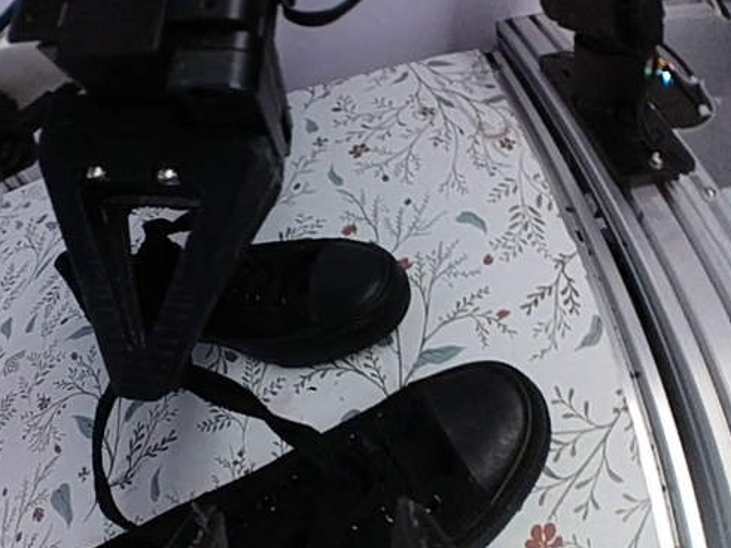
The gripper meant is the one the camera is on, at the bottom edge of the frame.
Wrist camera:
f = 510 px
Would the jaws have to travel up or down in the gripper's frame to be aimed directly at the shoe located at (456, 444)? down
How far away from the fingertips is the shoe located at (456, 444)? 129 mm
